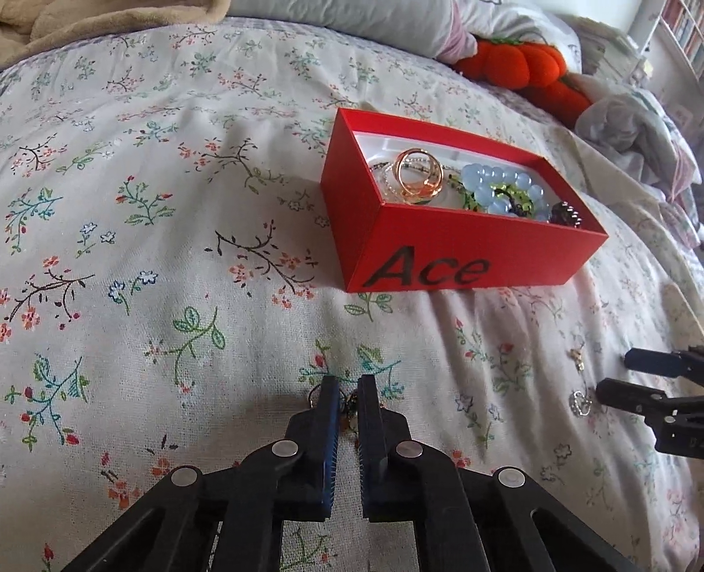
[INFO] the surface at (316, 410) depth value: 9.6 centimetres.
[INFO] camera range to the surface at (278, 498): 6.2 centimetres.
[INFO] dist the surface at (235, 168) to the surface at (223, 287): 9.1 centimetres.
[INFO] more remote of the surface at (244, 275) and the surface at (156, 342): The surface at (244, 275).
[INFO] distance camera to the surface at (223, 287): 13.3 centimetres.
[INFO] extra depth of the surface at (235, 168) over the surface at (438, 456): 10.8 centimetres.
